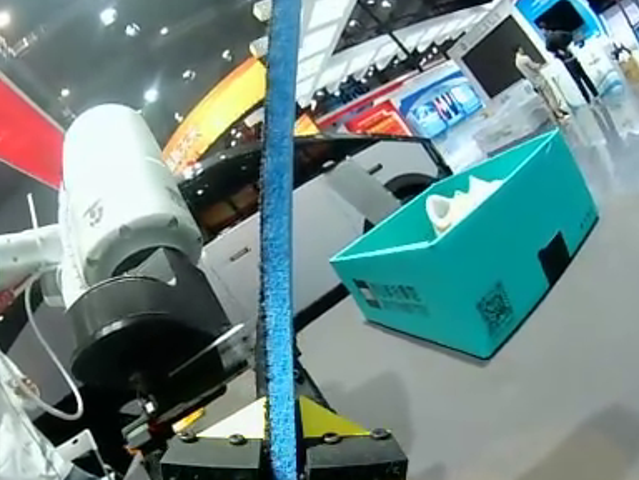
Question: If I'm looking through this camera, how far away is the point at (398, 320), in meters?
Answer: Close to 0.51 m.

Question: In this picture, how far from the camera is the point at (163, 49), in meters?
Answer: 5.49 m from the camera.

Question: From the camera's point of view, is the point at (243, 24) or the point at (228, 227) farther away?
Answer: Probably the point at (243, 24).

